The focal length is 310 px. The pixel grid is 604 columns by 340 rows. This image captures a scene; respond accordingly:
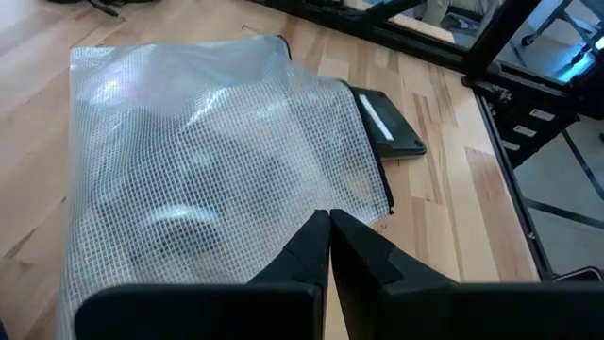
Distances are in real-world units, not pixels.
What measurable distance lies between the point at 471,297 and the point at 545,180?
254.8cm

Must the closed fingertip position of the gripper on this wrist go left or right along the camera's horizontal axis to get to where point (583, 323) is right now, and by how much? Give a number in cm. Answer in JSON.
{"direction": "right", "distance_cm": 2.3}

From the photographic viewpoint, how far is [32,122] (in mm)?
274

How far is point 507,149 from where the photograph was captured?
652 millimetres

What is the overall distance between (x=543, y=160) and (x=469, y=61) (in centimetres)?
215.9

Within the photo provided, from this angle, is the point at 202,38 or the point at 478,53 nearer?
the point at 202,38

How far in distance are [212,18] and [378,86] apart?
275mm

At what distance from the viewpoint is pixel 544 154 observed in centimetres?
222.5

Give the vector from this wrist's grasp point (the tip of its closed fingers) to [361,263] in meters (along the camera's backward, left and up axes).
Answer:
(0.042, -0.003, -0.001)

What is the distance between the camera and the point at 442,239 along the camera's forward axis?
311mm

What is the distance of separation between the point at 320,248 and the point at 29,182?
0.28m

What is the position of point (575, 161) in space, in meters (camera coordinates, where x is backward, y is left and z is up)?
(-2.269, -2.035, 0.081)

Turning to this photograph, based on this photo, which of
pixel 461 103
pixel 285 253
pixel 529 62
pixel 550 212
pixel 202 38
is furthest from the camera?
pixel 529 62

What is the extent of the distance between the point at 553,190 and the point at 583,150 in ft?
2.66

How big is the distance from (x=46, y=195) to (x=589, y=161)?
317.4 centimetres

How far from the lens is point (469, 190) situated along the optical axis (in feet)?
1.21

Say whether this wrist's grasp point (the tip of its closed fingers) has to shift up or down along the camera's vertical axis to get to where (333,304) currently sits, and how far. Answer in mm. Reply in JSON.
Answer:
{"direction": "down", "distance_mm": 86}

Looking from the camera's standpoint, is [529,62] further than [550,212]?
Yes

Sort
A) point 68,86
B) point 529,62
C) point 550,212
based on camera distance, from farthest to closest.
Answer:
point 529,62 > point 550,212 > point 68,86

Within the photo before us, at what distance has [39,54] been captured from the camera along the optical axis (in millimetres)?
328

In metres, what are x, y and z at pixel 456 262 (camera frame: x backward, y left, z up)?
(-0.298, -0.149, -0.088)

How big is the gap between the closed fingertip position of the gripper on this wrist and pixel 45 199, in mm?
246

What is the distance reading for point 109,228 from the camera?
18.1 cm

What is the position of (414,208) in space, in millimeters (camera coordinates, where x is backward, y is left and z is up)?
(-328, -119, -38)

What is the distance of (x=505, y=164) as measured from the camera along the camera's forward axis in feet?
1.39

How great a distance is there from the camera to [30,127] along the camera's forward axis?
27.1 centimetres

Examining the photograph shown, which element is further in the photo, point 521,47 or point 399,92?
point 521,47
